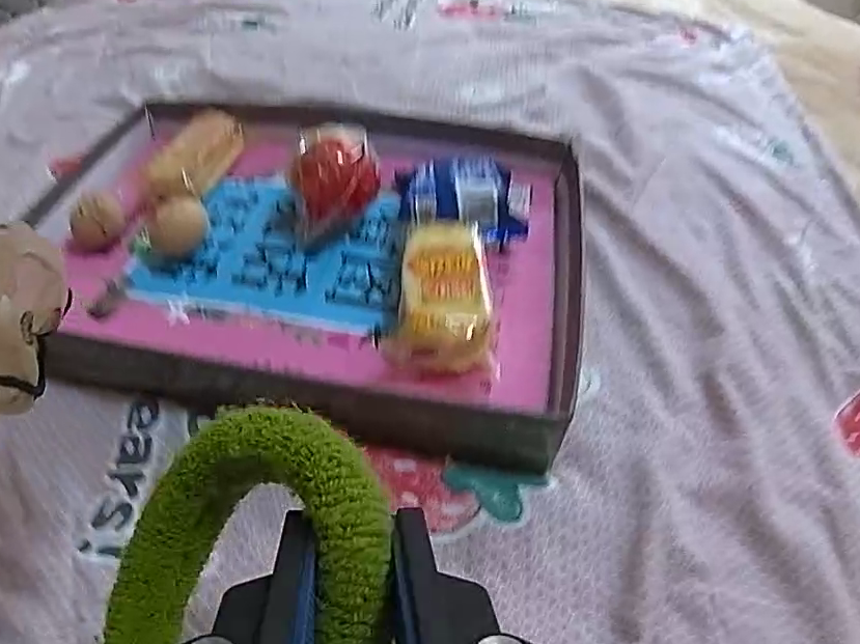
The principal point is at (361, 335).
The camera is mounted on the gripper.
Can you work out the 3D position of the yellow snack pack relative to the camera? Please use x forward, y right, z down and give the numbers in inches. (11.0, 1.5, -1.3)
